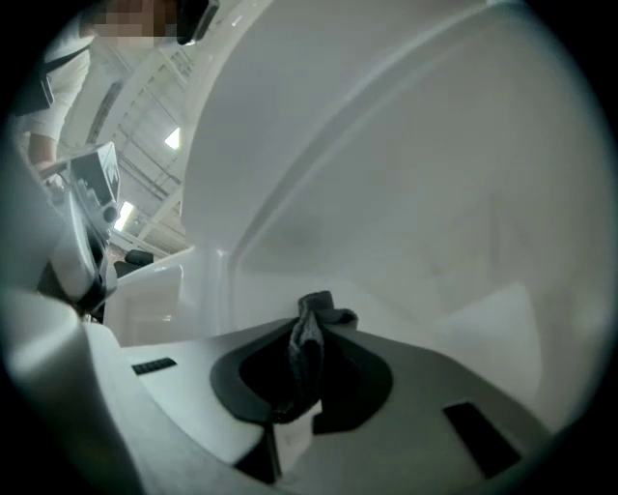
Question: Please determine whether pixel (380, 309) is closer to the camera than pixel (440, 285). Reply YES or NO.
Answer: NO

Question: How far does pixel (396, 299) lie from the point of view of this shot? Tell me briefly.
Answer: 14.8 centimetres, roughly.

Question: Note to self: check how much farther pixel (418, 302) is from the camera than pixel (193, 337). Tell me briefly.
Answer: Pixel (418, 302) is 4.5 centimetres farther back.

